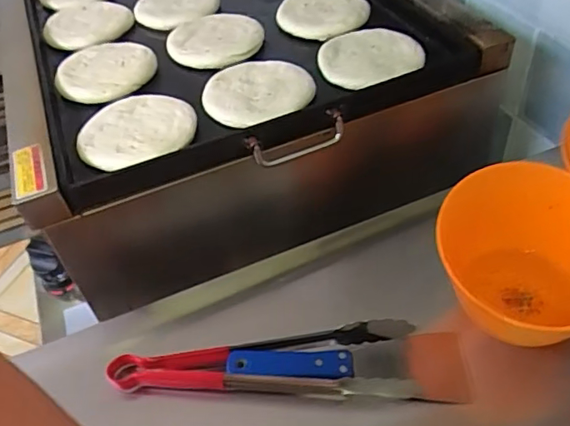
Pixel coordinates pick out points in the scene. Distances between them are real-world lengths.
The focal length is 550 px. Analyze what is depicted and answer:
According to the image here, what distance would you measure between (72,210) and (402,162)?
39.1 cm

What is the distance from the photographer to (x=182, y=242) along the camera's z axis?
2.048 ft

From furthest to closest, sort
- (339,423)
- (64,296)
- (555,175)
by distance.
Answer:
(64,296), (339,423), (555,175)

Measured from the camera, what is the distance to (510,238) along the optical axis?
54.3 cm

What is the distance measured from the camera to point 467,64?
2.144 feet

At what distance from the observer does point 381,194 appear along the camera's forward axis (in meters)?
0.701

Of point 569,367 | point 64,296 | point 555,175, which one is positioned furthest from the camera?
point 64,296

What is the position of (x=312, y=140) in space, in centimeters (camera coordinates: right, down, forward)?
(3.0, -8.1, 61.1)

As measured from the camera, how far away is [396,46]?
70.1 centimetres

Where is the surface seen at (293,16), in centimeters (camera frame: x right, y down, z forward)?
(1.2, -27.7, 77.0)

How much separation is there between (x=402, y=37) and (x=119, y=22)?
0.417m

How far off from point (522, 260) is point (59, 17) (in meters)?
0.721

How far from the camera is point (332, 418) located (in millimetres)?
652

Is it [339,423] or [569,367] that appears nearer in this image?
[569,367]

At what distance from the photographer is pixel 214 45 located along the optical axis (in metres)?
0.727

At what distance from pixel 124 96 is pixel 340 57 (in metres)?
0.274

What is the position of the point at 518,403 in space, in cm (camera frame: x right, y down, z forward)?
(25.6, 20.9, 59.9)

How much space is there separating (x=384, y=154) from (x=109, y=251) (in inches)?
13.46

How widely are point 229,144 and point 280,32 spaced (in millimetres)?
278

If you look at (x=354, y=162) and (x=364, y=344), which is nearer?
(x=364, y=344)

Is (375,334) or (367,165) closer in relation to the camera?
(375,334)

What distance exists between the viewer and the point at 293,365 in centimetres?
51.1

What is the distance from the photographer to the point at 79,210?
0.556 metres
